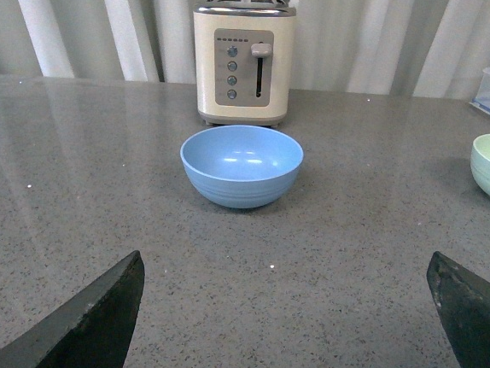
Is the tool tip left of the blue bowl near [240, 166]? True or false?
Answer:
False
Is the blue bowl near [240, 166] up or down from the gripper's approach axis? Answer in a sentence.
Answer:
To aim directly at the blue bowl near [240, 166], the end effector must shift, in its own frame, down.
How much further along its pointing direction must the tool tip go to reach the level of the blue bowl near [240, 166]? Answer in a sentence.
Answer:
The along-axis distance from the fingertips to the blue bowl near [240, 166] works out to 33 cm.
